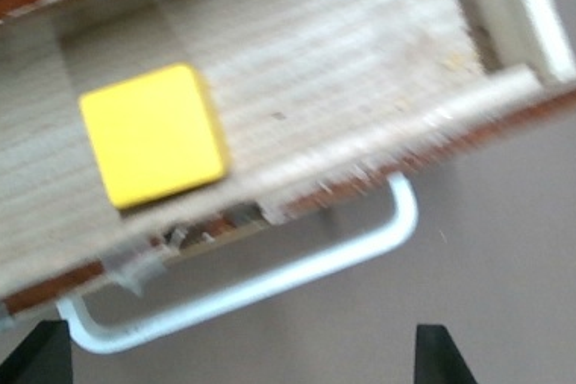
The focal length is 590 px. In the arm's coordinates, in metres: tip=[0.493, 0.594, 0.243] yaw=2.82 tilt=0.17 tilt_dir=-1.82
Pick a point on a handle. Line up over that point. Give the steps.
Handle: at (267, 283)
Where the gripper would land: (263, 272)
Offset right in the image ~ 0.002 m
Offset up in the image ~ -0.005 m
Image right, in the arm's axes = (cos(yaw), sin(yaw)) = (cos(2.82), sin(2.82)) = (-0.949, 0.316)
Image up, in the arm's axes = (-sin(yaw), cos(yaw)) = (-0.316, -0.949)
Move = offset right * image right + offset up * image up = 0.002 * (-0.949, 0.316) + (-0.005) * (-0.316, -0.949) = (0.000, 0.005) m
Target = tip + move = (0.493, 0.594) + (0.000, 0.005) = (0.493, 0.599) m
Distance to move = sqrt(0.000**2 + 0.005**2) = 0.005 m
Lined up already (within 0.02 m)? 0.005 < 0.02, so yes
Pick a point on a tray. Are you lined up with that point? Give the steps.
Tray: at (331, 47)
Where the gripper would land: (263, 272)
Offset right in the image ~ 0.033 m
Offset up in the image ~ 0.103 m
Image right, in the arm's axes = (cos(yaw), sin(yaw)) = (cos(2.82), sin(2.82)) = (-0.949, 0.316)
Image up, in the arm's axes = (-sin(yaw), cos(yaw)) = (-0.316, -0.949)
Move = offset right * image right + offset up * image up = 0.033 * (-0.949, 0.316) + 0.103 * (-0.316, -0.949) = (-0.064, -0.087) m
Target = tip + move = (0.493, 0.594) + (-0.064, -0.087) = (0.429, 0.507) m
Distance to move = sqrt((-0.064)**2 + (-0.087)**2) = 0.108 m
Lined up (within 0.02 m)? 0.108 >= 0.02, so no
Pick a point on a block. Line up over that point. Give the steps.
Block: at (150, 134)
Where the gripper would land: (263, 272)
Offset right in the image ~ -0.044 m
Offset up in the image ~ 0.060 m
Image right, in the arm's axes = (cos(yaw), sin(yaw)) = (cos(2.82), sin(2.82)) = (-0.949, 0.316)
Image up, in the arm's axes = (-sin(yaw), cos(yaw)) = (-0.316, -0.949)
Move = offset right * image right + offset up * image up = -0.044 * (-0.949, 0.316) + 0.060 * (-0.316, -0.949) = (0.023, -0.071) m
Target = tip + move = (0.493, 0.594) + (0.023, -0.071) = (0.516, 0.523) m
Distance to move = sqrt(0.023**2 + (-0.071)**2) = 0.075 m
Lined up already (within 0.02 m)? 0.075 >= 0.02, so no
